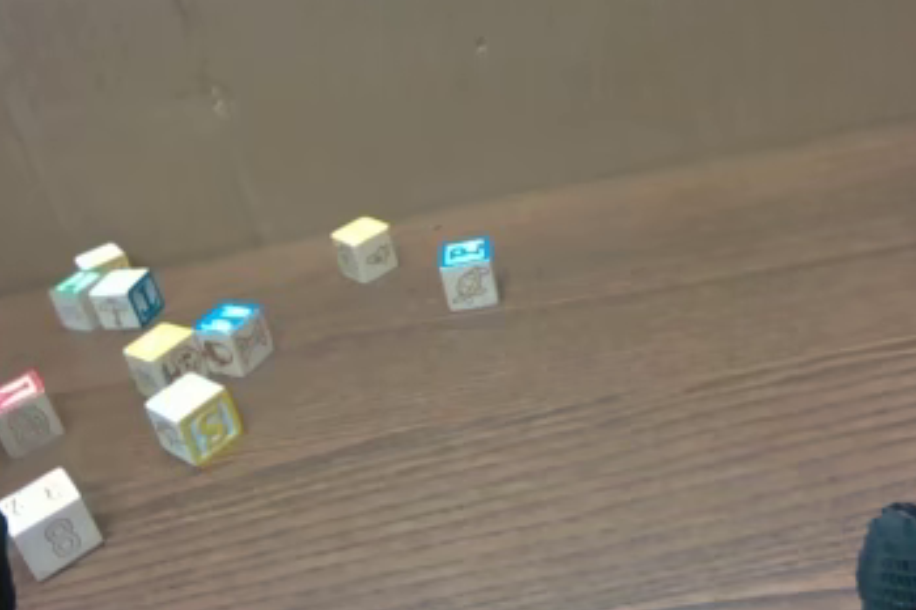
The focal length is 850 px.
<question>Working left-to-right across the frame, which of the numbered cube at (x=192, y=417) and the letter cube at (x=19, y=407) gets handled last, the letter cube at (x=19, y=407) or the numbered cube at (x=192, y=417)?</question>
<answer>The numbered cube</answer>
<question>Viewing this photo upside down, on which side of the numbered cube at (x=192, y=417) does the letter cube at (x=19, y=407) appear: right or left?</question>
<answer>Right</answer>
